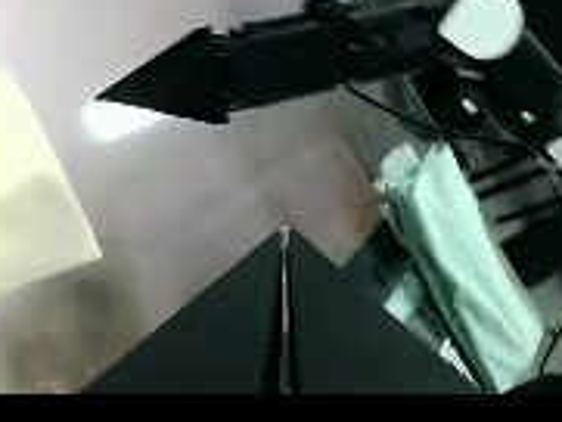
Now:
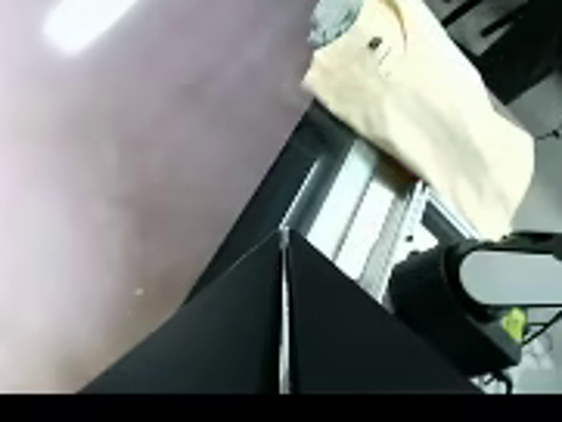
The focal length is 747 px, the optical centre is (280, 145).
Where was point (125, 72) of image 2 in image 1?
[222, 176]
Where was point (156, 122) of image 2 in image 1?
[239, 226]
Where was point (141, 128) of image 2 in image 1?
[226, 229]
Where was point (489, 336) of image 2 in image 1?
out of view
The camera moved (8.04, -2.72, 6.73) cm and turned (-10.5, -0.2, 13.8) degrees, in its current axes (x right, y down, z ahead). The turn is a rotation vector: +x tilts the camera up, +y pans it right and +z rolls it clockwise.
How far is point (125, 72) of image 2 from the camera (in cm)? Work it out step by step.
Same point in image 1: (222, 176)
Lens distortion: small
Without the rotation = (222, 176) rotated by (10.5, 0.2, -13.8) degrees = (217, 53)
Disparity in x = 217 - 125 = 92 px
Pixels from centre = 217 - 280 = -63 px
Depth = (focal length * move right - pixels from centre * move ahead) / disparity = (747 * 8.04 - (-63) * 6.73) / 92 = (6005.88 - (-423.99)) / 92 = 6429.87 / 92 = 69.9 cm
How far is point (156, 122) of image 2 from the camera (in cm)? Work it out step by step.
Same point in image 1: (239, 226)
Lens distortion: small
Without the rotation = (239, 226) rotated by (10.5, 0.2, -13.8) degrees = (246, 97)
Disparity in x = 246 - 156 = 90 px
Pixels from centre = 246 - 280 = -34 px
Depth = (focal length * move right - pixels from centre * move ahead) / disparity = (747 * 8.04 - (-34) * 6.73) / 90 = (6005.88 - (-228.82)) / 90 = 6234.7 / 90 = 69.3 cm
